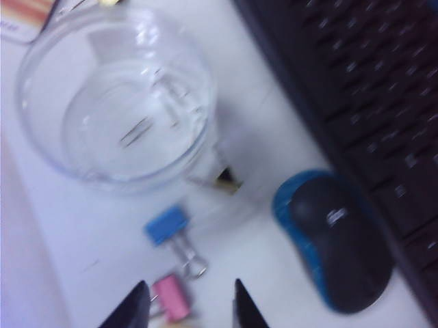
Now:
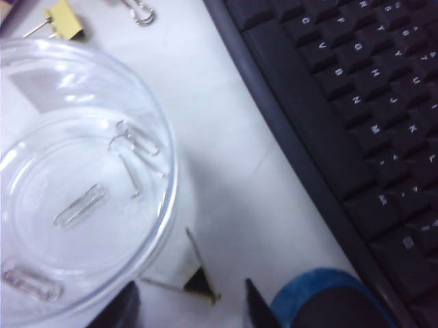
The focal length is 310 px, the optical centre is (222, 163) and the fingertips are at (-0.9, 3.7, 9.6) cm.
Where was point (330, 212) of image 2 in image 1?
[317, 130]
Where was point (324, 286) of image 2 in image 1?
[309, 178]
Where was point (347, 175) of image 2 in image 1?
[328, 103]
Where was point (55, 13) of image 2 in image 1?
out of view
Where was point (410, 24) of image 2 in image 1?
out of view
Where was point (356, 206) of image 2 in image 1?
[334, 124]
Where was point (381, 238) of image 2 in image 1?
[353, 146]
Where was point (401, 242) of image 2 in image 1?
[367, 148]
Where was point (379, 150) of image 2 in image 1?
[352, 84]
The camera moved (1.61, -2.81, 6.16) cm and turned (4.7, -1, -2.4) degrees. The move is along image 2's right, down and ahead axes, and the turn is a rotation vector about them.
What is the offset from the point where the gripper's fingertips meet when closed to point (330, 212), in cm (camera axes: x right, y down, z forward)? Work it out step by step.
Same point in image 1: (317, 130)
Lens distortion: small
Without the rotation = (317, 130) rotated by (-4.7, 1, 2.4) degrees = (323, 160)
Parallax in y = 160 - 212 = -52 px
Pixels from centre = 160 - 163 = -3 px
Depth = (focal length * move down - pixels from centre * move ahead) / parallax = (310 * (-2.81) - (-3) * 6.16) / (-52) = (-871.1 - (-18.48)) / (-52) = -852.62 / (-52) = 16.4 cm
Right of the camera = (x - centre x) * depth / focal length = (330 - 222) * 16.4 / 310 = 5.7 cm
Down from the camera = (y - centre y) * depth / focal length = (212 - 163) * 16.4 / 310 = 2.6 cm
From the fingertips = (right, down, depth) - fingertips = (5.7, 2.6, 16.4) - (-0.9, 3.7, 9.6) = (6.6, -1.1, 6.8) cm
Between the fingers? no
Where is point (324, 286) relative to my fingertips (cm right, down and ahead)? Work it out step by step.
Same point in image 1: (309, 178)
Lens distortion: small
Without the rotation = (309, 178) rotated by (-4.7, 1, 2.4) degrees = (314, 208)
Parallax in y = 208 - 286 = -78 px
Pixels from centre = 208 - 163 = 45 px
Depth = (focal length * move down - pixels from centre * move ahead) / parallax = (310 * (-2.81) - 45 * 6.16) / (-78) = (-871.1 - 277.2) / (-78) = -1148.3 / (-78) = 14.7 cm
Right of the camera = (x - centre x) * depth / focal length = (324 - 222) * 14.7 / 310 = 4.8 cm
Down from the camera = (y - centre y) * depth / focal length = (286 - 163) * 14.7 / 310 = 5.8 cm
From the fingertips = (right, down, depth) - fingertips = (4.8, 5.8, 14.7) - (-0.9, 3.7, 9.6) = (5.7, 2.1, 5.1) cm
Between the fingers? no
